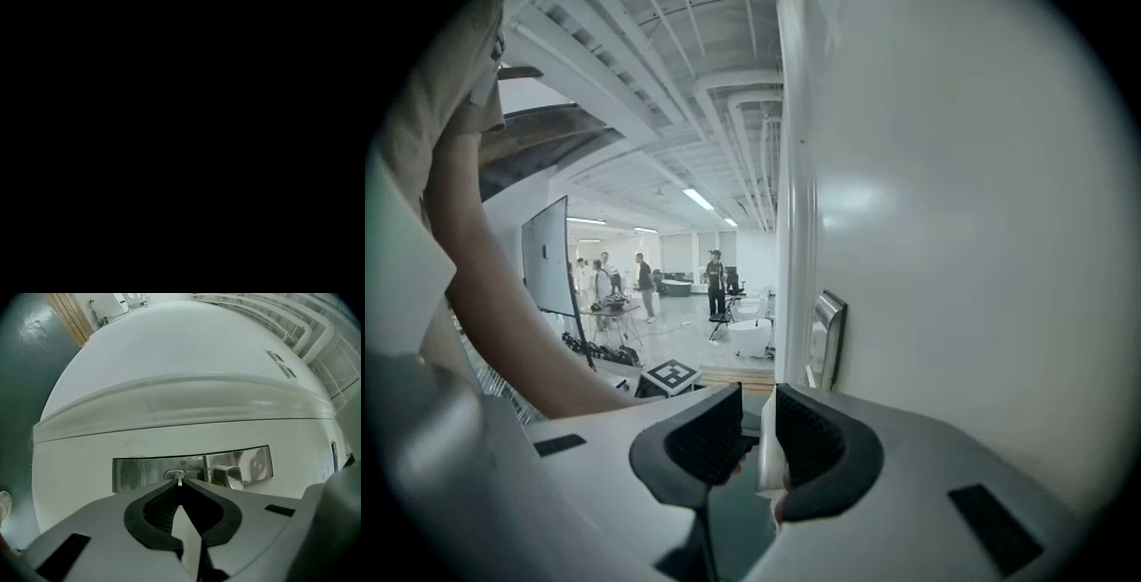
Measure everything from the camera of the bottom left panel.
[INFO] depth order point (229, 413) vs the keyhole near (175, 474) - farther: Point (229, 413)
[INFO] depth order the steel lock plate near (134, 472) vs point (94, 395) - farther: Point (94, 395)
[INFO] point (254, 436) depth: 7 inches
